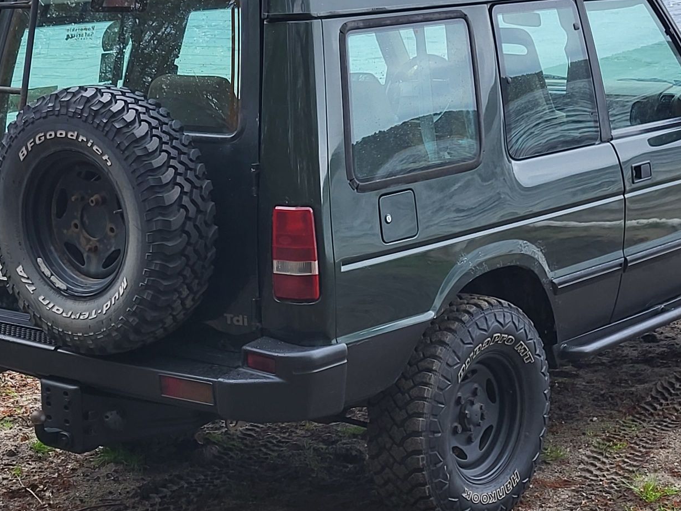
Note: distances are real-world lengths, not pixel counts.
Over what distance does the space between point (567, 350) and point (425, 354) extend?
0.89 metres

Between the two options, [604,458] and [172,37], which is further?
[604,458]

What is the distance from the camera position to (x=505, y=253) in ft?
12.9

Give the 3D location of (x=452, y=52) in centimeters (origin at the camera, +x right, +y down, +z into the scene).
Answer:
(38, -70, 385)

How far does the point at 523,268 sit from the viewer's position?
4098 mm

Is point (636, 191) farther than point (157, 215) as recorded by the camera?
Yes

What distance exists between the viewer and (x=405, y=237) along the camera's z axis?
11.7 feet

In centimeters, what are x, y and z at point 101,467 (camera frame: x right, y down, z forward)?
(-94, 83, 455)

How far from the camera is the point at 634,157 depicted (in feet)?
14.9

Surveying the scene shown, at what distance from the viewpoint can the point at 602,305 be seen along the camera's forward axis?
4537mm

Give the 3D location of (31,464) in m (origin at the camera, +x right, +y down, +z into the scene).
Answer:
(-1.21, 0.82, 4.54)

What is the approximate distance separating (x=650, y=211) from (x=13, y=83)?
254 centimetres

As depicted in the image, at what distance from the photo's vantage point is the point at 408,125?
3.65 m

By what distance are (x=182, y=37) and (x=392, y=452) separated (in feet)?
4.88

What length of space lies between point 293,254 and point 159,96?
74cm

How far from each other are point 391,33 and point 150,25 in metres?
0.77

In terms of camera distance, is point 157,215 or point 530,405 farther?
point 530,405

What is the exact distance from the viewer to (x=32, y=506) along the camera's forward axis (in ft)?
13.7

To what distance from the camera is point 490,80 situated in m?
3.95

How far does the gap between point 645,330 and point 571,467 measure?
681 millimetres

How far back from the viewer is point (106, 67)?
3739mm
